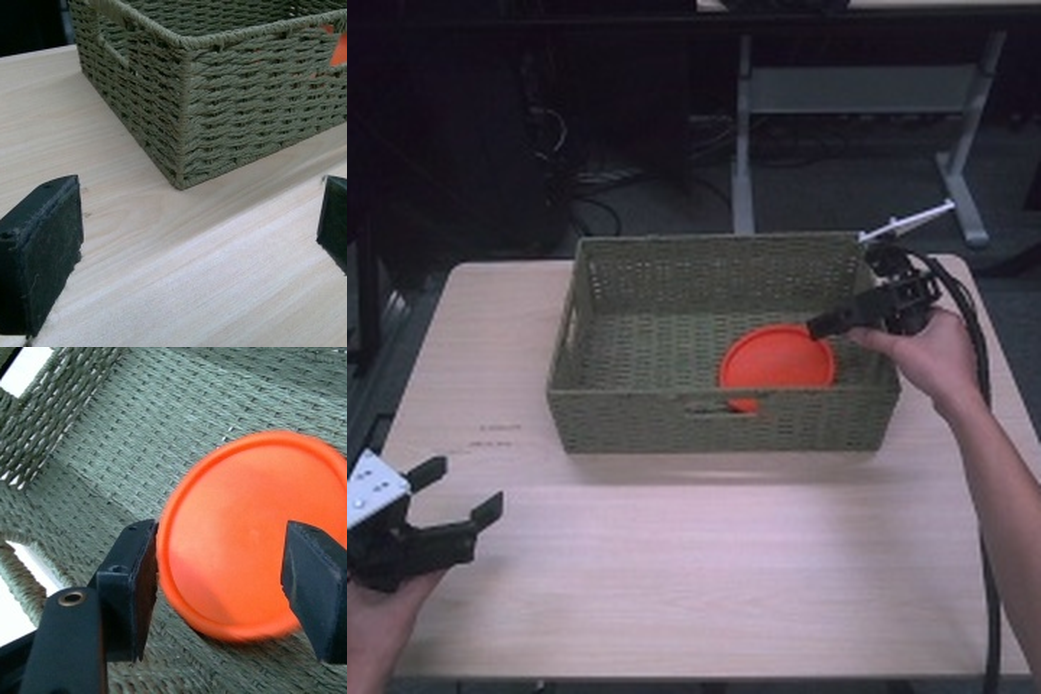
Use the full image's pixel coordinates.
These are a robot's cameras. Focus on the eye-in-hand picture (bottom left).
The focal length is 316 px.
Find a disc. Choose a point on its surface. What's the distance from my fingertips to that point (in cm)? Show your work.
Where the fingertips would meet: pixel (213, 538), depth ≈ 11.2 cm
Disc: pixel (262, 532), depth ≈ 21.3 cm
Forward = object depth − fingertip depth = 21.3 − 11.2 = 10.1 cm
Right of the fingertips ≈ 4.1 cm
Down from the fingertips ≈ 0.2 cm
Straight-line distance = √(forward² + right² + down²) = √(10.1² + 4.1² + 0.2²) = 10.9 cm
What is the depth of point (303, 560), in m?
0.09
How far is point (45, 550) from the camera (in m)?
0.23
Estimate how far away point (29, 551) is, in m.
0.34
